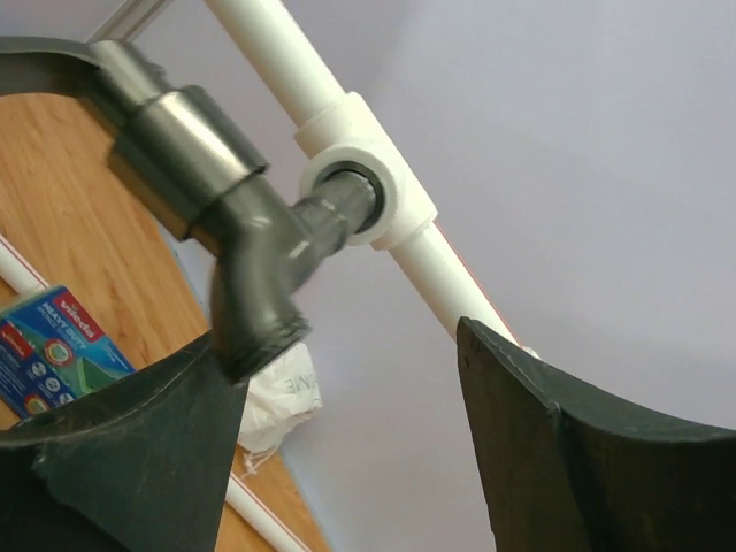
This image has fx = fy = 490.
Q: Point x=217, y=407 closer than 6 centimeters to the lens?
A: no
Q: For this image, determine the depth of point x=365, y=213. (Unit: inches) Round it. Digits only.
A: 7
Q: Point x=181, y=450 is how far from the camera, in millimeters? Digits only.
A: 90
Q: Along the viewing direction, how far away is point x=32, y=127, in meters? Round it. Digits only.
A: 0.61
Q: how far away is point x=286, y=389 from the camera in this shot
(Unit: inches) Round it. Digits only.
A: 23
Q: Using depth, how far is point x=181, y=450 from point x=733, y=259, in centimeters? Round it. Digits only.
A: 63
